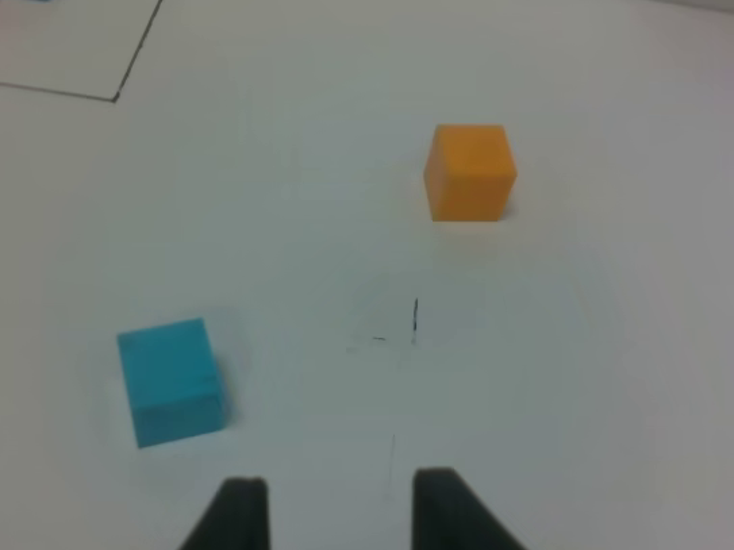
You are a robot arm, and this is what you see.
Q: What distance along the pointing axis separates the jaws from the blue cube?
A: 8.8 inches.
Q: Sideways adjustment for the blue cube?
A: Left: 2.4 inches.
